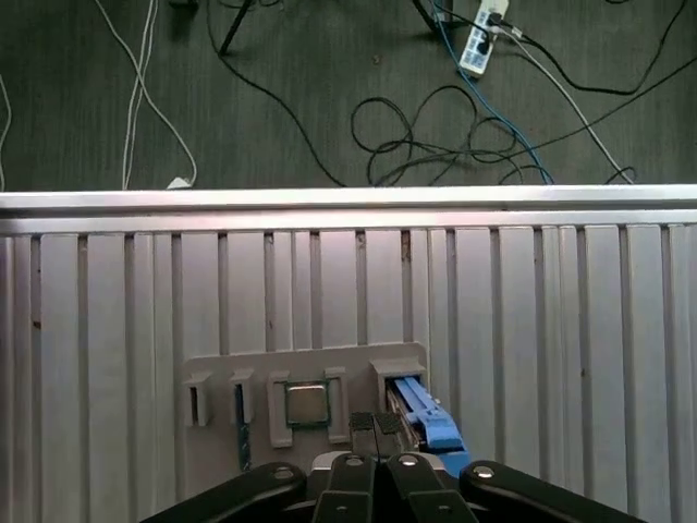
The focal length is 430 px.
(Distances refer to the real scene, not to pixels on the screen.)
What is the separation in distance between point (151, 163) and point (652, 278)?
3.913 feet

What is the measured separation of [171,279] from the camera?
372mm

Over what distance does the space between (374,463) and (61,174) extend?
4.520ft

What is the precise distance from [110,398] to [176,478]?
0.294 ft

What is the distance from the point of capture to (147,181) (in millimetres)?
1199

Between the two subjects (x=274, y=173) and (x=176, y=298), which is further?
(x=274, y=173)

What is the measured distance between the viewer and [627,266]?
393 millimetres

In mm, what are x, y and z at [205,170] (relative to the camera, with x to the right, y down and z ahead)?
(-393, -268, 1206)

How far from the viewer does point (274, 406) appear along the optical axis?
35.3 centimetres

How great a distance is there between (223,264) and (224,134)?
3.091ft

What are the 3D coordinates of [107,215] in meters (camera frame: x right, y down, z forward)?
(-0.209, -0.045, 0.376)

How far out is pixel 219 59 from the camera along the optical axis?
3.997ft

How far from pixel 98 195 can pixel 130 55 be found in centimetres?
107.1

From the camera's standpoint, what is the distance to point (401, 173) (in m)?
1.235

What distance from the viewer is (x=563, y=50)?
4.156 ft

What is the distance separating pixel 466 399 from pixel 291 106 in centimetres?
105.2

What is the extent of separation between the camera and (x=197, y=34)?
1.217 m

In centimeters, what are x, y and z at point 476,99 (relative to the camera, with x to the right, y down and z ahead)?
(37.9, -48.4, 124.8)

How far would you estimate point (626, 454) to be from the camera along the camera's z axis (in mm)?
386

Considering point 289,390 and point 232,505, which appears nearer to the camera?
point 232,505

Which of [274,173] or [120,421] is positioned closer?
[120,421]

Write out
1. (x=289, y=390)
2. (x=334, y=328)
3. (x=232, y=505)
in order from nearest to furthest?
(x=232, y=505)
(x=289, y=390)
(x=334, y=328)

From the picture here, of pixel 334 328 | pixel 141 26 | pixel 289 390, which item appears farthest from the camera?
pixel 141 26
